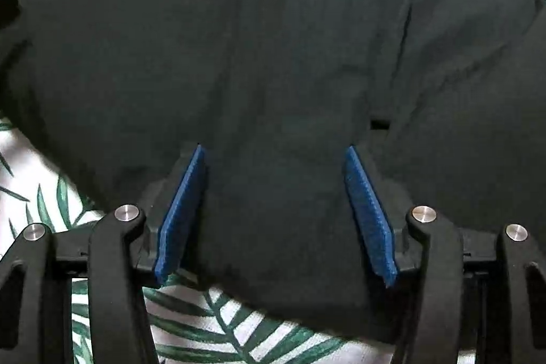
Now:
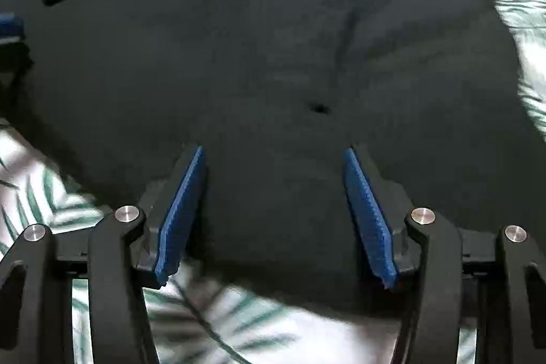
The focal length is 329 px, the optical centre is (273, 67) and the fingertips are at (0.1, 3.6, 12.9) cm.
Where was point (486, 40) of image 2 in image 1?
[529, 36]
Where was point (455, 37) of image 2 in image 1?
[497, 31]
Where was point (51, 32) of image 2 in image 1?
[61, 17]
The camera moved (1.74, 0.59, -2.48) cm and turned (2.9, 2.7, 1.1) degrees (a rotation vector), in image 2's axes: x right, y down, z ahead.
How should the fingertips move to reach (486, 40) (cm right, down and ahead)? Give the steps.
In image 1: (529, 36)
Lens distortion: too large to triangulate
Estimated depth: about 17.6 cm
Right of the camera: about 13.5 cm
Down from the camera: about -1.7 cm
Offset = (right, down, depth) - fingertips = (13.5, -1.7, 17.6) - (0.1, 3.6, 12.9) = (13.4, -5.3, 4.7) cm
Between the fingers? no
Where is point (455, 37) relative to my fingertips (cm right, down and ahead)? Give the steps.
In image 1: (497, 31)
Lens distortion: too large to triangulate
Estimated depth: about 18.3 cm
Right of the camera: about 11.4 cm
Down from the camera: about -1.9 cm
Offset = (right, down, depth) - fingertips = (11.4, -1.9, 18.3) - (0.1, 3.6, 12.9) = (11.3, -5.5, 5.4) cm
Between the fingers? no
